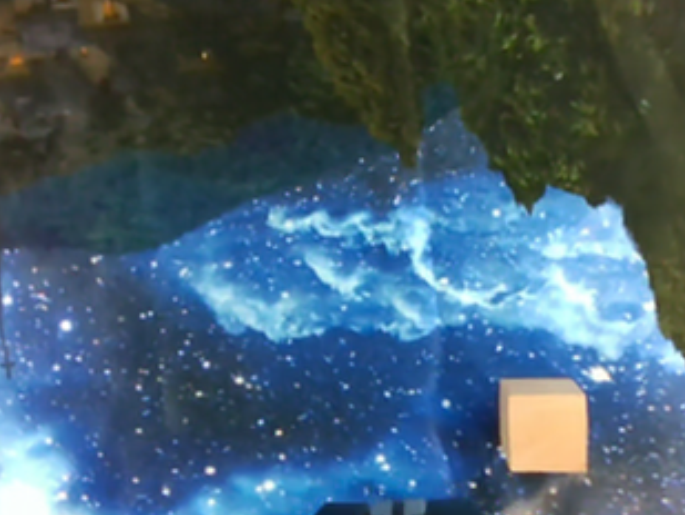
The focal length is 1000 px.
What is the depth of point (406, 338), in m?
0.399
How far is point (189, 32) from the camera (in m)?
0.386
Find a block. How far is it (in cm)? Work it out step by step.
Pixel: (542, 402)
Opposite edges: (544, 380), (544, 471)
Span in the image = 471 - 380 = 91 px
Real span: about 3.4 cm
Depth = focal length * real span / span in the image = 1000 * 3.4 / 91 = 37.4 cm
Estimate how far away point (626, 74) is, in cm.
39.2
